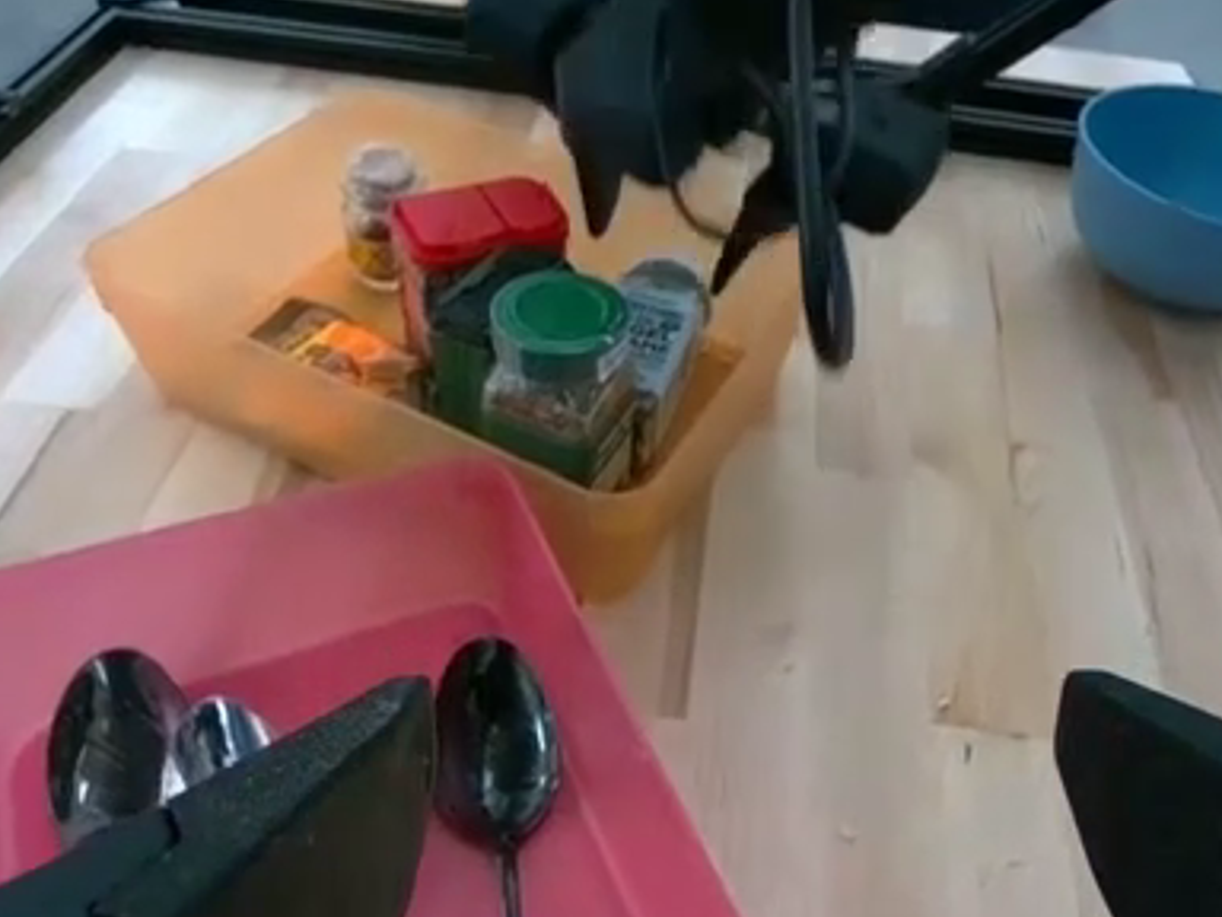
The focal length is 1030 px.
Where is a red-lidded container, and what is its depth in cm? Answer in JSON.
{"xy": [478, 234], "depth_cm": 40.1}
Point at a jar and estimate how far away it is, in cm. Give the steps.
Pixel: (558, 386)
Edges: (558, 272), (558, 472)
Size in the image = 472 - 272 = 200 px
Actual size ≈ 6.7 cm
Depth = focal length × actual size / size in the image = 1030 × 6.7 / 200 = 34.5 cm
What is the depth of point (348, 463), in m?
0.407
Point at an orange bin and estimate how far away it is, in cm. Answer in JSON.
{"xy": [233, 249], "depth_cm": 45.8}
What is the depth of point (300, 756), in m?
0.083
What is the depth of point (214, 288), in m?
0.454
